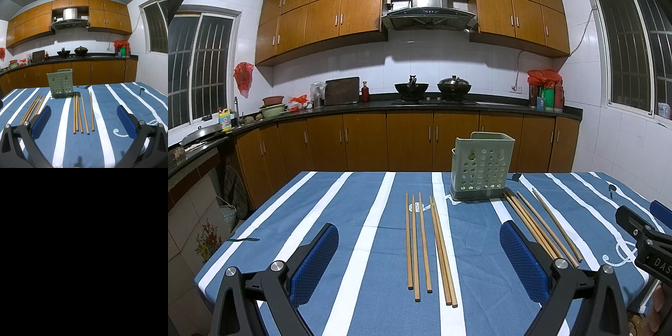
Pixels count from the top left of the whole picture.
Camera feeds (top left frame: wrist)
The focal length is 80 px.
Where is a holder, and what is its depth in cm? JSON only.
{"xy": [61, 84], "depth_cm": 40.9}
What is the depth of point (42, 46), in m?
1.83
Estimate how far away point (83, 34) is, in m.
1.82
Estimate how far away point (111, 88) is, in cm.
52.9
